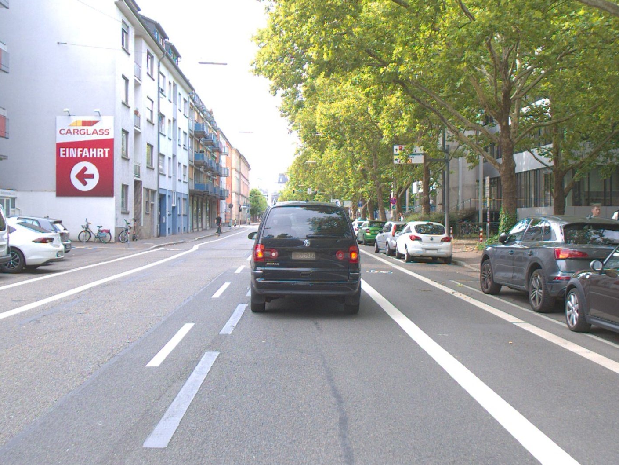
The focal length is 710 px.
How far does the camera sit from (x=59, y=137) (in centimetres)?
3712

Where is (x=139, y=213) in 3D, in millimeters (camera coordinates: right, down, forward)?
(-10602, -1121, 44100)

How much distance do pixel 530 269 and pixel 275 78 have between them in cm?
1890

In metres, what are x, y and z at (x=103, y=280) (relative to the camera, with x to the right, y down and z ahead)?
(-4.94, 1.09, 17.03)

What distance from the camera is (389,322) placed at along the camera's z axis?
34.3 ft

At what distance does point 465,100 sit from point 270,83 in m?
9.25

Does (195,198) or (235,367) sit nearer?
(235,367)

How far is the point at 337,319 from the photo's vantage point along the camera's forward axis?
10762 millimetres

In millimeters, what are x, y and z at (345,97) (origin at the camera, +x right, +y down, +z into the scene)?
(2485, -8777, 48429)

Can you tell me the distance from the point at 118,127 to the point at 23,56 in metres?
5.97

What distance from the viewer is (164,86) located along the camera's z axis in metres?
52.5

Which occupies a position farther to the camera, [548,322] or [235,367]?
[548,322]

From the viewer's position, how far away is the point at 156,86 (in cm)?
4834

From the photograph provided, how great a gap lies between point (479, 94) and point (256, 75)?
9.92 m

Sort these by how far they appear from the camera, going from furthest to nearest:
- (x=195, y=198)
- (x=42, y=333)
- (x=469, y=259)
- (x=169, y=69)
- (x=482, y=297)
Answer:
(x=195, y=198), (x=169, y=69), (x=469, y=259), (x=482, y=297), (x=42, y=333)

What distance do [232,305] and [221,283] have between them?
154 inches

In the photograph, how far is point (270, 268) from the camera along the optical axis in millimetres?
10336

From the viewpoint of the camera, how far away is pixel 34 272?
1988cm

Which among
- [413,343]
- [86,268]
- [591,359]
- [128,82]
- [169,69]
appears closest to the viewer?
[591,359]

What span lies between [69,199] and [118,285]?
23214mm

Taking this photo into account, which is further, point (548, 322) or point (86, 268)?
point (86, 268)

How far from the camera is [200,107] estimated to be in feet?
231

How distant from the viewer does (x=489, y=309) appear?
12.5m
